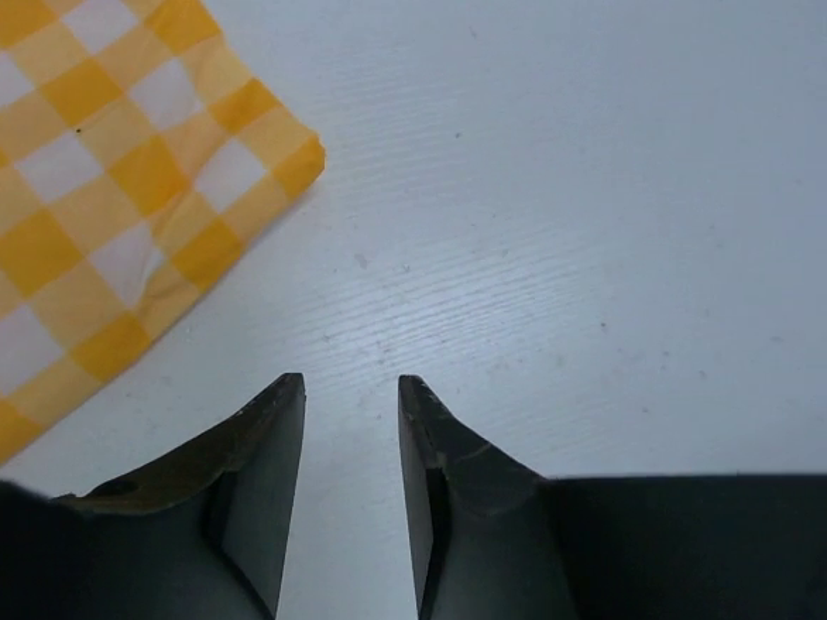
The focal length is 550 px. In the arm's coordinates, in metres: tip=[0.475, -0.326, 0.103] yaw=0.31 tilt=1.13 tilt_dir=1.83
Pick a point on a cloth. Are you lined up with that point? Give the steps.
Cloth: pixel (110, 157)
Going straight down, the gripper lands at: (343, 399)
Offset right in the picture ≈ -0.094 m
Offset up in the picture ≈ 0.092 m
Picture right, in the arm's axes = (cos(yaw), sin(yaw)) = (cos(0.31), sin(0.31)) = (0.952, 0.305)
Picture up, in the arm's axes = (-sin(yaw), cos(yaw)) = (-0.305, 0.952)
Move = offset right × picture right + offset up × picture up = -0.094 × (0.952, 0.305) + 0.092 × (-0.305, 0.952) = (-0.118, 0.059) m
Goal = tip + move = (0.475, -0.326) + (-0.118, 0.059) = (0.357, -0.267) m
Distance to move = √((-0.118)² + 0.059²) = 0.132 m
Lined up (within 0.02 m)? 0.132 ≥ 0.02, so no
